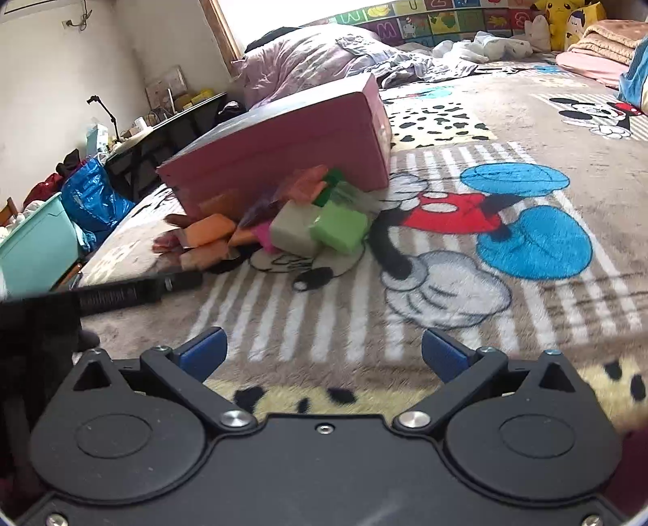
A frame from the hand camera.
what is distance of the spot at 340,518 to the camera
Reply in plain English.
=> The spot at 340,518 appears at a camera distance of 3.2 cm.
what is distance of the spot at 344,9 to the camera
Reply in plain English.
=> The spot at 344,9 appears at a camera distance of 104.6 cm.
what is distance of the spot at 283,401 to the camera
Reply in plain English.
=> The spot at 283,401 appears at a camera distance of 16.3 cm.
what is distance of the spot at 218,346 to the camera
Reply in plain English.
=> The spot at 218,346 appears at a camera distance of 12.0 cm.
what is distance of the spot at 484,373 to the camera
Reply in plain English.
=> The spot at 484,373 appears at a camera distance of 7.2 cm.
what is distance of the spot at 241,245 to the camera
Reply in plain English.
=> The spot at 241,245 appears at a camera distance of 31.0 cm.
